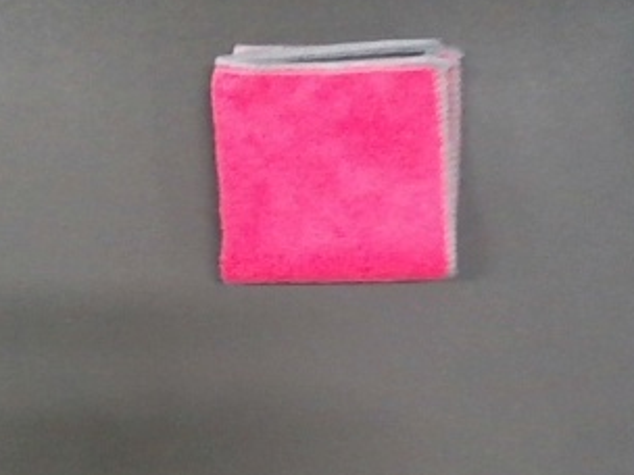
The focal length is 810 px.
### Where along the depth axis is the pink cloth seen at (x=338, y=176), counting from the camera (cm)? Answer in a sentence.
From the viewpoint of this photo, the pink cloth seen at (x=338, y=176) is 41 cm away.

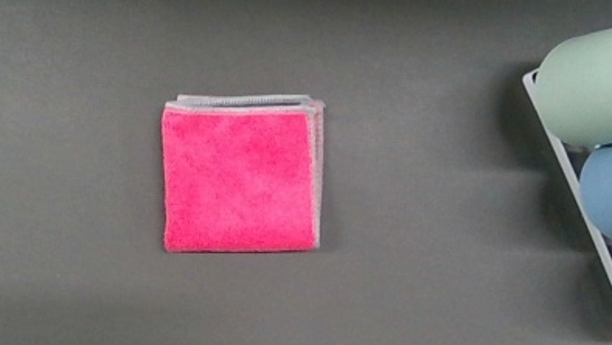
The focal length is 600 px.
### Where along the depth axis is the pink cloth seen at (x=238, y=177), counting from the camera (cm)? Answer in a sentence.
From the viewpoint of this photo, the pink cloth seen at (x=238, y=177) is 46 cm away.

